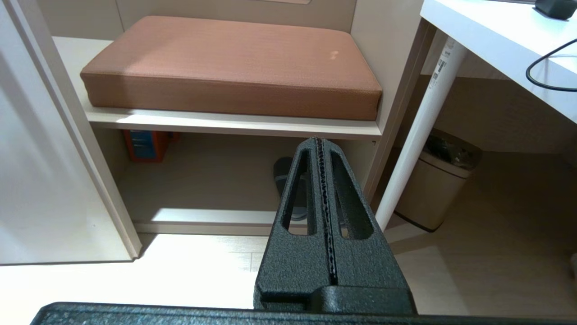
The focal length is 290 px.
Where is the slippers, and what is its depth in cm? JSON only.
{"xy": [281, 170], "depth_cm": 101.7}
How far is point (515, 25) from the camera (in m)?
0.360
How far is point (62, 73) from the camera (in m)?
0.514
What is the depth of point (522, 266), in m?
0.919
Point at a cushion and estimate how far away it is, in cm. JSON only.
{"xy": [230, 63], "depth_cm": 68.9}
